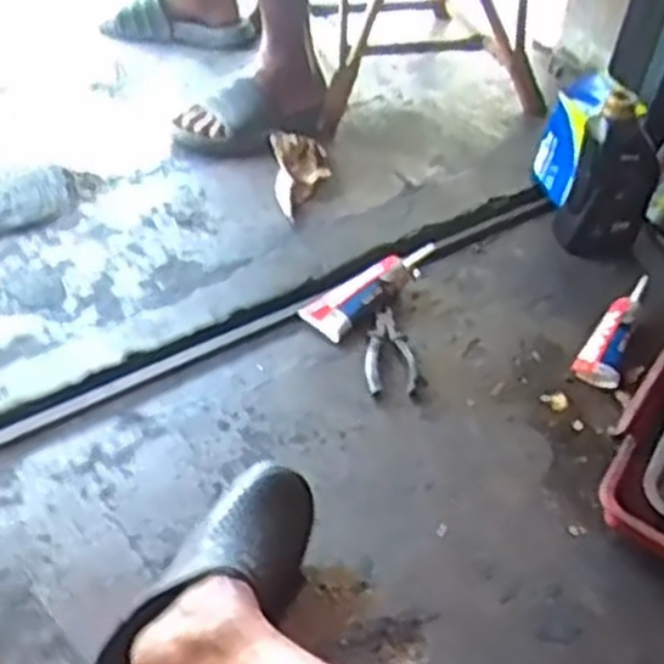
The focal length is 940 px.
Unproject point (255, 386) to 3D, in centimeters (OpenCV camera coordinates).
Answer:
(-9.0, 6.5, 111.0)

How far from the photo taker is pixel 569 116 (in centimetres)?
137.2

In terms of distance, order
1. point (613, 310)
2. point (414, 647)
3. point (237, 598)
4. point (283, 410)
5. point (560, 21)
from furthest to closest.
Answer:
point (560, 21) → point (613, 310) → point (283, 410) → point (414, 647) → point (237, 598)

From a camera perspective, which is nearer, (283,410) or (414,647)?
(414,647)

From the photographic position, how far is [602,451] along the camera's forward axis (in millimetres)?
1075

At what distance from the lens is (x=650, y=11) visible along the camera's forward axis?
1.49 m

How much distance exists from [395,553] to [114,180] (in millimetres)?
757

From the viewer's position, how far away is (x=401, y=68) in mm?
1806

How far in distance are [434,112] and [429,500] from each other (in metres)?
0.84

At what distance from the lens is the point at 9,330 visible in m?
1.14

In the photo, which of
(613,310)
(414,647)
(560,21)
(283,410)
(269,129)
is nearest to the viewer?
(414,647)

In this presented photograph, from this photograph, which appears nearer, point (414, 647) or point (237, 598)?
point (237, 598)

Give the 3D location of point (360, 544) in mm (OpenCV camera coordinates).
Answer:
(29, 218, 941)

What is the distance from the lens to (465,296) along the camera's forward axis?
4.212ft

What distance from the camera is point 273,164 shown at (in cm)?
142.6

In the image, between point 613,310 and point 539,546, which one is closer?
point 539,546

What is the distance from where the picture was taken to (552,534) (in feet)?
3.29

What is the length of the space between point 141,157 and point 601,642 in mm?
994

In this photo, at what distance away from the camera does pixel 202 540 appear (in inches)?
32.84

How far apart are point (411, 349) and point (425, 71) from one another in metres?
0.79

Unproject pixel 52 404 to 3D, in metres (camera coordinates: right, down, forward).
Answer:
(-0.317, 0.083, 1.059)

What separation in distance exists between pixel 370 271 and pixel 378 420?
0.24 meters

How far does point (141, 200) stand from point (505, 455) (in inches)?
25.79
